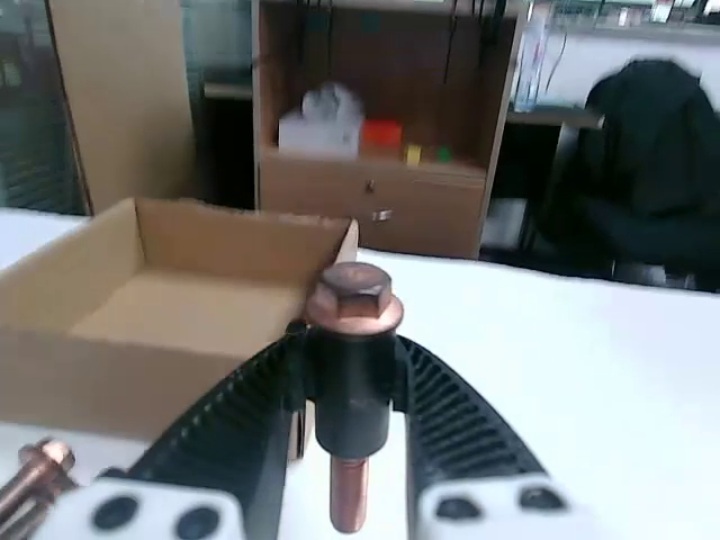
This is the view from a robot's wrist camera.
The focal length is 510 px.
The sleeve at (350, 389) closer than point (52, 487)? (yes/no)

yes

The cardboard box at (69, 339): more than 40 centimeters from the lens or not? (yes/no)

no

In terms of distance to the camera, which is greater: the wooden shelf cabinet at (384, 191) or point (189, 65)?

That's point (189, 65).

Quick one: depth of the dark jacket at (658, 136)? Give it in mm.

That's 1602 millimeters.

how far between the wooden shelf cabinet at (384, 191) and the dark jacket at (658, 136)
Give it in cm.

It's about 102.3 centimeters.

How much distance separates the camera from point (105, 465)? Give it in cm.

Somewhere near 20.4 centimeters.

